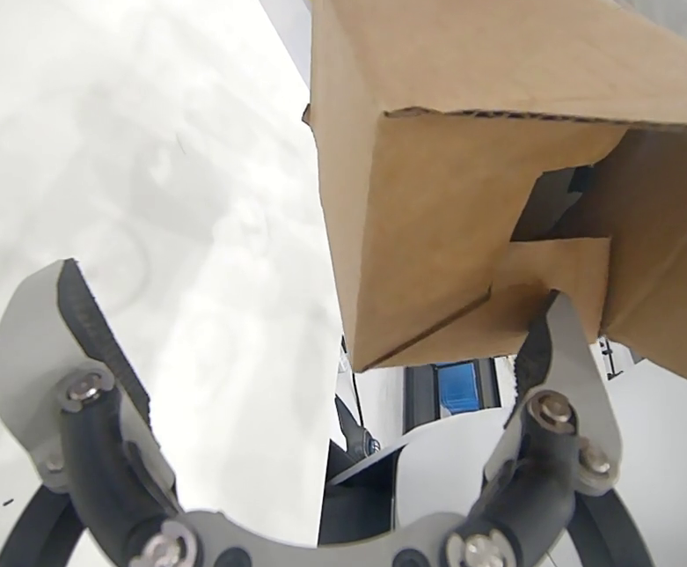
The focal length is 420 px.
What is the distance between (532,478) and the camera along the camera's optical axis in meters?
0.073

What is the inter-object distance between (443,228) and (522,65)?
35 millimetres

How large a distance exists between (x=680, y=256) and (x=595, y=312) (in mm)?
32

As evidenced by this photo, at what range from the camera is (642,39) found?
0.305ft

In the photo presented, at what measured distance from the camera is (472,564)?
57 mm

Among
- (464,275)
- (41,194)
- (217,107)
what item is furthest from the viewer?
(217,107)

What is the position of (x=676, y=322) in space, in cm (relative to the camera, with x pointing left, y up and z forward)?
(-8.6, -1.0, 10.9)

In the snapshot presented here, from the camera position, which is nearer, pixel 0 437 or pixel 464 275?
pixel 464 275

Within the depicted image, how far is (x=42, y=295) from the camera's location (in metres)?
0.091

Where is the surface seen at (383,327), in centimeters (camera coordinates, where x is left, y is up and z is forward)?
(-1.1, -1.2, 11.5)

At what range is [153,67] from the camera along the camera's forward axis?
0.345m

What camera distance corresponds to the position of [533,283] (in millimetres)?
117

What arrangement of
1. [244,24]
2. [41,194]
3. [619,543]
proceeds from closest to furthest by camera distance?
[619,543] < [41,194] < [244,24]

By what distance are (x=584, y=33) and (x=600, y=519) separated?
10.3cm

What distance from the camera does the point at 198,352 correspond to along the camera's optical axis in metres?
0.315

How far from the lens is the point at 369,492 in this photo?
0.780 m

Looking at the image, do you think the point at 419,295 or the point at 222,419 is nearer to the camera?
the point at 419,295

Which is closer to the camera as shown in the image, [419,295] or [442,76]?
[442,76]

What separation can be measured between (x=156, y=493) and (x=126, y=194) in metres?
0.268

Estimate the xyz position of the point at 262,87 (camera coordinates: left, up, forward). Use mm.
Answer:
(101, 244, 513)

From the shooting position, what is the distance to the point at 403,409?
2.177 metres

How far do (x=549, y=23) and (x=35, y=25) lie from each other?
31.0 centimetres

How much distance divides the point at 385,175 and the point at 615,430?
70 mm
